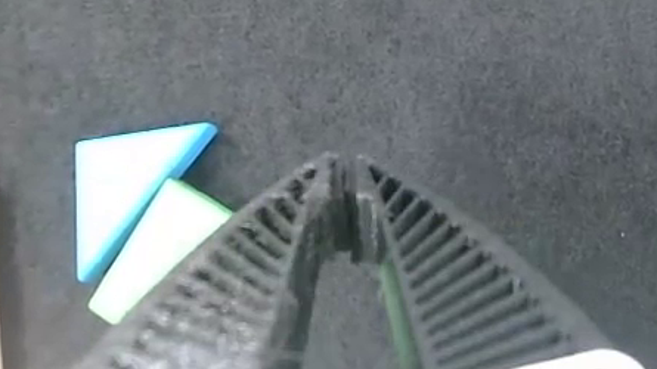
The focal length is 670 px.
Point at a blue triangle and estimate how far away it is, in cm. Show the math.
Position in the image: (121, 170)
Edges: (76, 145), (147, 203)
Size in the image = sqrt((147 - 76)^2 + (203 - 145)^2) = 92 px
Real size: about 2.4 cm
Distance = focal length * real size / size in the image = 670 * 2.4 / 92 = 17.5 cm
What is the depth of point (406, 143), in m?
0.170
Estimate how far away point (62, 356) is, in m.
0.167
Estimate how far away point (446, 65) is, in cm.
17.3
